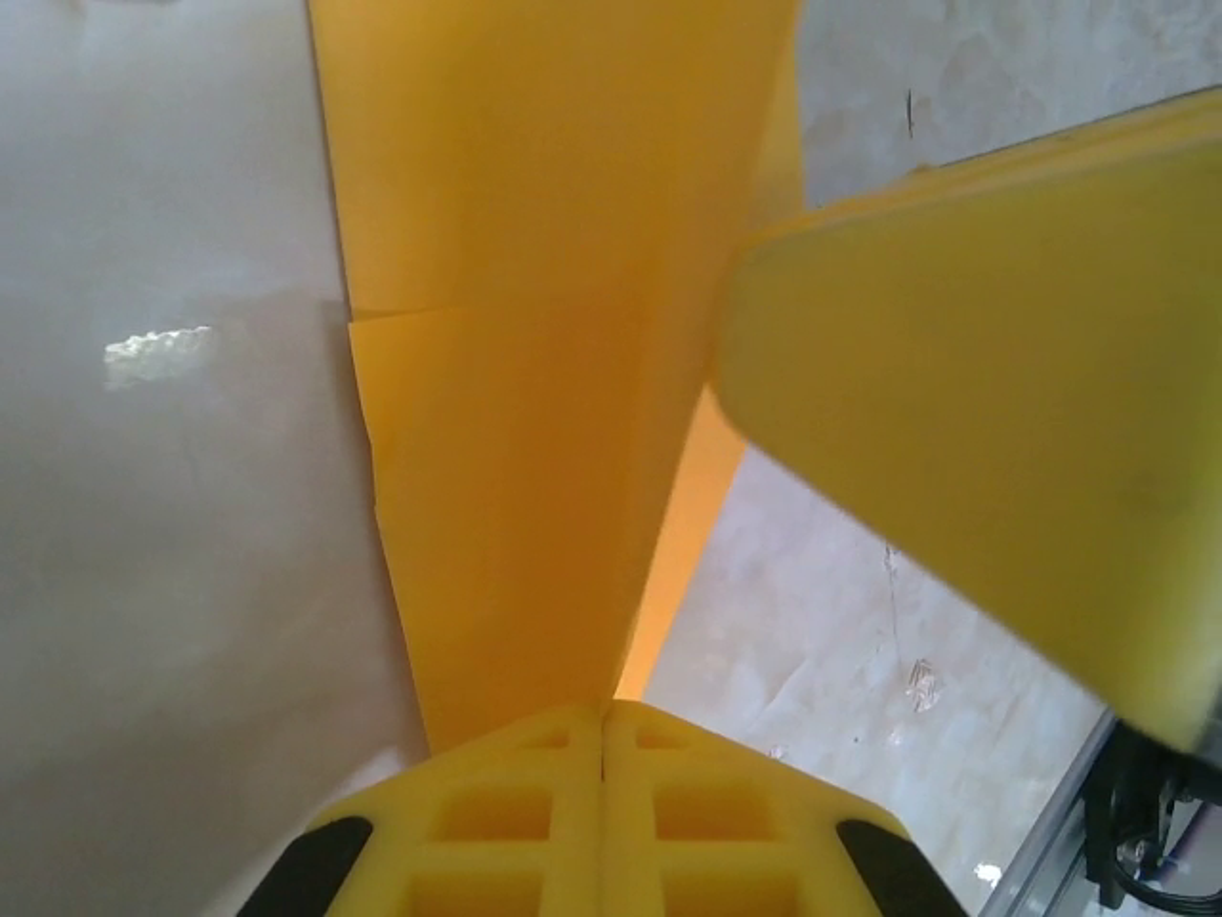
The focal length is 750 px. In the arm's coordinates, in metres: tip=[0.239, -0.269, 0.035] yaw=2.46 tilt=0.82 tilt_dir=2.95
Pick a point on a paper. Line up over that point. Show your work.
Paper: pixel (518, 476)
Spot straight below the gripper: (505, 689)
Offset right in the image ≈ 0.003 m
Offset up in the image ≈ 0.031 m
Image right, in the arm's axes = (cos(yaw), sin(yaw)) = (cos(2.46), sin(2.46)) = (-0.777, 0.630)
Image up, in the arm's axes = (-sin(yaw), cos(yaw)) = (-0.630, -0.777)
Move = offset right × image right + offset up × image up = 0.003 × (-0.777, 0.630) + 0.031 × (-0.630, -0.777) = (-0.022, -0.022) m
Goal = tip + move = (0.239, -0.269) + (-0.022, -0.022) = (0.217, -0.291) m
Distance to move = √((-0.022)² + (-0.022)²) = 0.031 m
Lined up before moving (within 0.02 m)? 0.031 ≥ 0.02, so no
